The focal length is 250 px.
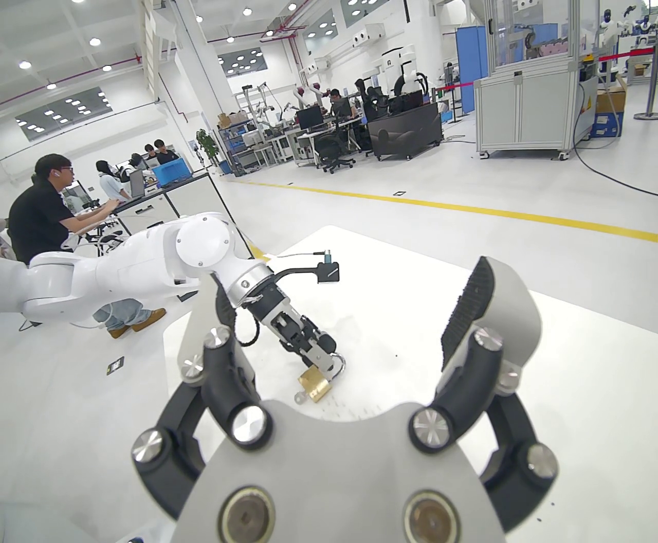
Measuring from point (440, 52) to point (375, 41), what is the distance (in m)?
1.683

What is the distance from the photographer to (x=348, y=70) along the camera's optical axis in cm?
659.1

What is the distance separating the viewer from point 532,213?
1861 mm

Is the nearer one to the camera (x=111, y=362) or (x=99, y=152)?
(x=111, y=362)

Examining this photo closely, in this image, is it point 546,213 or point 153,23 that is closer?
point 546,213

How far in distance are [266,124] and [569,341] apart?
731.7 centimetres

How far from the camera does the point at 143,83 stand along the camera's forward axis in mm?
5576

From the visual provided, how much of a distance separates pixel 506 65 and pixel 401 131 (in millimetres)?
1759

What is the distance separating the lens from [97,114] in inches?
209.32

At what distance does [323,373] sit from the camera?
0.388 metres

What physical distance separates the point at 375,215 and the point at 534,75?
2.014 m

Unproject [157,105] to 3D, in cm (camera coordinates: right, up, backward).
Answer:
(-448.7, 390.2, -575.1)

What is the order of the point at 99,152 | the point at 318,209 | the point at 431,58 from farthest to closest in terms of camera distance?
1. the point at 431,58
2. the point at 99,152
3. the point at 318,209

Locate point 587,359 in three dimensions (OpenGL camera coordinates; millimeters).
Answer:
(322, -126, -295)

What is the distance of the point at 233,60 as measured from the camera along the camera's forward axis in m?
6.238

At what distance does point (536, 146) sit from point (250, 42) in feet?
24.569

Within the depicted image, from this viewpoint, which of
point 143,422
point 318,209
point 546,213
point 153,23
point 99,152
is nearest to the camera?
point 143,422

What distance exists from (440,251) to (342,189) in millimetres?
2407

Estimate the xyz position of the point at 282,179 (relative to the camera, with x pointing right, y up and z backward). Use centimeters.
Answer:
(-122.0, 193.5, -575.4)

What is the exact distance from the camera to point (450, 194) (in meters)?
2.561

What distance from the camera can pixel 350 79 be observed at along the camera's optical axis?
665.7cm

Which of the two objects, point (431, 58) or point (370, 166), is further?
point (431, 58)

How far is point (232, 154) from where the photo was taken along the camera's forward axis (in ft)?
20.123
